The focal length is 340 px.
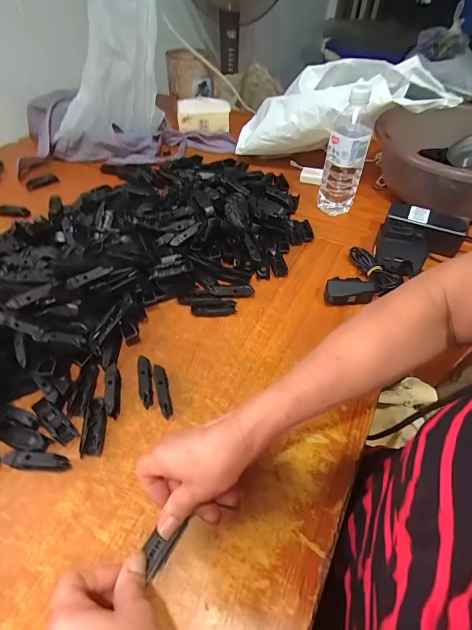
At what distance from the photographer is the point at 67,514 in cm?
33.6

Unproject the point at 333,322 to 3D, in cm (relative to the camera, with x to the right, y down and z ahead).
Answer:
(14.6, 1.1, 51.3)

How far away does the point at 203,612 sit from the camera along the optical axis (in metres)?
0.289

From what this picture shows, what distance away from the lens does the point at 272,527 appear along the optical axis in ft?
1.082

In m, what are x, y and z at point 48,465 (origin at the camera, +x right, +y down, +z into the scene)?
(-0.191, 0.152, 0.346)

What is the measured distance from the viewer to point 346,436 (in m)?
0.388

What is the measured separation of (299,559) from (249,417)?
0.144 metres

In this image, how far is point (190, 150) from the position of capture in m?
0.851

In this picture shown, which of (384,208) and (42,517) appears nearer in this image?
(42,517)

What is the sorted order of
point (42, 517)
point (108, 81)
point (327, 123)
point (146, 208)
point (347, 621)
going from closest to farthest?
1. point (347, 621)
2. point (42, 517)
3. point (146, 208)
4. point (327, 123)
5. point (108, 81)

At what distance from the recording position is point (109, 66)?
70.9 centimetres

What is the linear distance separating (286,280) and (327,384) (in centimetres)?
27.7

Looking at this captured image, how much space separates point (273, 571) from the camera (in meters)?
0.307

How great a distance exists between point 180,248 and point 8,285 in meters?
0.244

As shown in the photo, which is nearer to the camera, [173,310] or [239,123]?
[173,310]

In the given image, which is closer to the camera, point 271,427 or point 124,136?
point 271,427

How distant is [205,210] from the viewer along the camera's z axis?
593 mm

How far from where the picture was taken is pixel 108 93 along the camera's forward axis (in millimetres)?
741

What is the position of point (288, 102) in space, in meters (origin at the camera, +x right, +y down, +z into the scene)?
(0.108, -0.436, 0.700)

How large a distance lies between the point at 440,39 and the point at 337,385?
188.2cm

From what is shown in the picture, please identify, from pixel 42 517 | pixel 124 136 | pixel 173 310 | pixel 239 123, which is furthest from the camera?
pixel 239 123

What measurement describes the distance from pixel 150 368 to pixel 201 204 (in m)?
0.318

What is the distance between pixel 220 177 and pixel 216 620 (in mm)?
660
